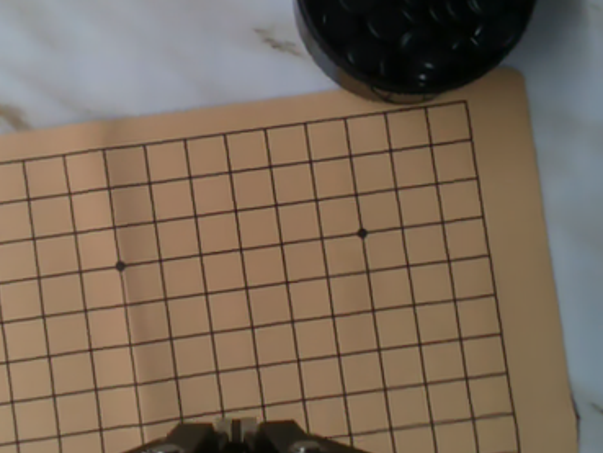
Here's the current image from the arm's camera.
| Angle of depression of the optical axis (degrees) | 84 degrees |
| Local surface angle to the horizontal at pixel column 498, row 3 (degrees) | 8 degrees |
